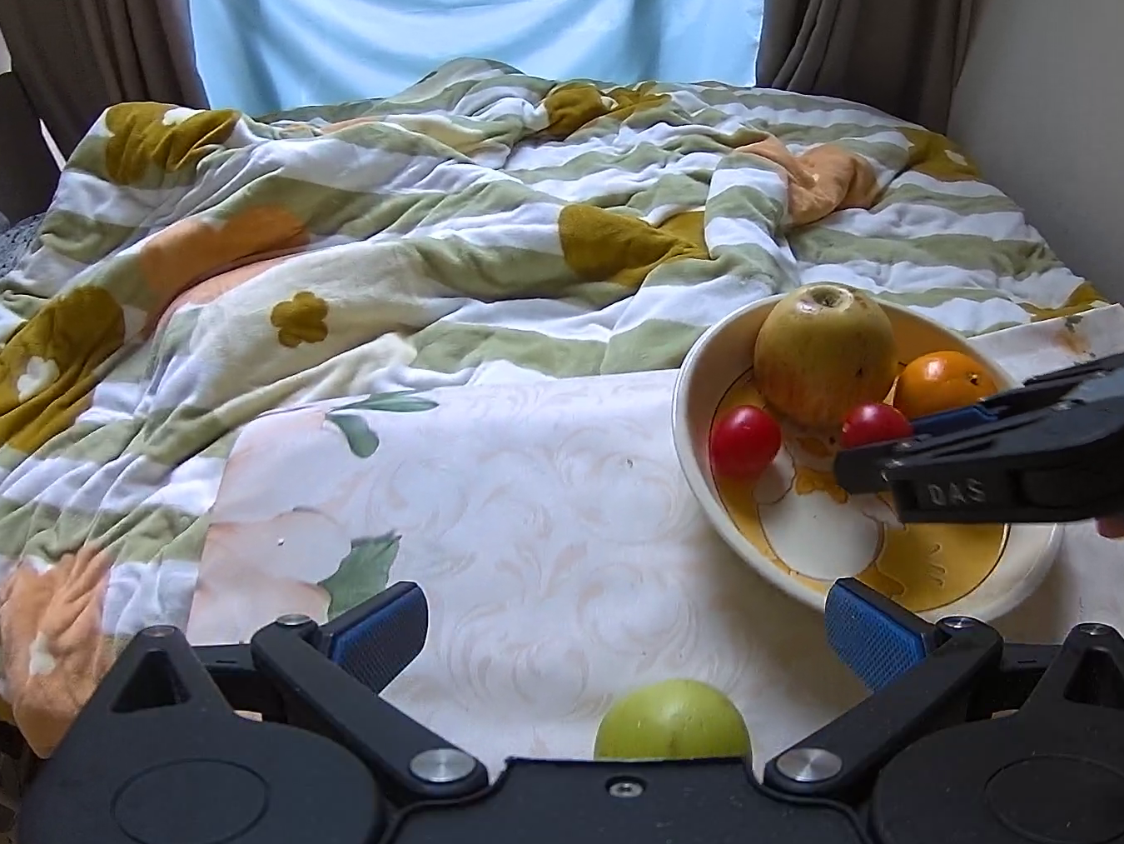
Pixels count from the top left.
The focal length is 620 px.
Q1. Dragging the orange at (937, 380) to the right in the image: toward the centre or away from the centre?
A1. away from the centre

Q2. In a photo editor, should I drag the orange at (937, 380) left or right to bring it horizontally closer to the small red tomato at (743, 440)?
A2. left

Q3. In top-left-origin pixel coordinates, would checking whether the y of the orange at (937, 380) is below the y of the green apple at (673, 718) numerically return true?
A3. yes

